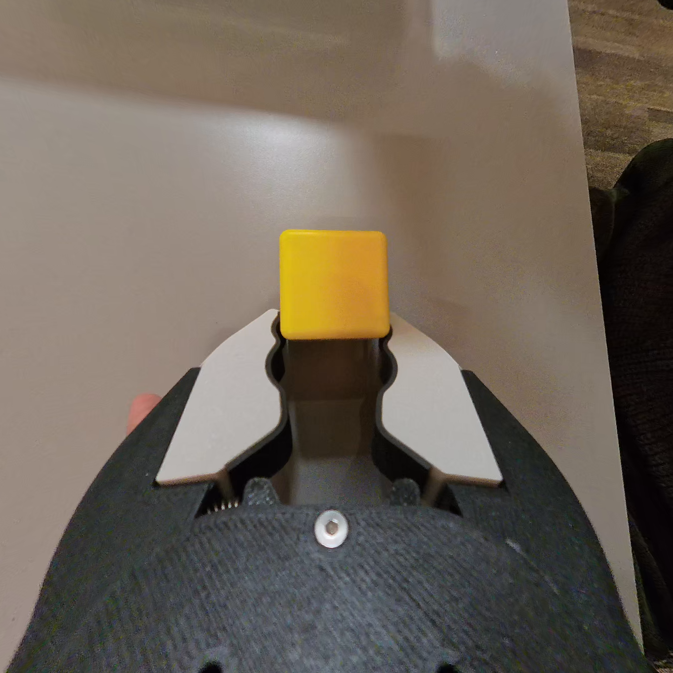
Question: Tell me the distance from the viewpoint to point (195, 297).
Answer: 5.6 inches

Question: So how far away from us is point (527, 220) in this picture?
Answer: 6.8 inches

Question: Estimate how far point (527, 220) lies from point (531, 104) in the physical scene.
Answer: 3.4 inches

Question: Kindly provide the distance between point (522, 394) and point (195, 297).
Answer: 7.0 inches

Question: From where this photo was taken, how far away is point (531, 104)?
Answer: 7.5 inches

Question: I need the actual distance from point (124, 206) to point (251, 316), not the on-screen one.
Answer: 3.5 inches

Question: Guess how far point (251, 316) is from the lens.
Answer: 5.7 inches

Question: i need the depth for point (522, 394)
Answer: 6.0 inches

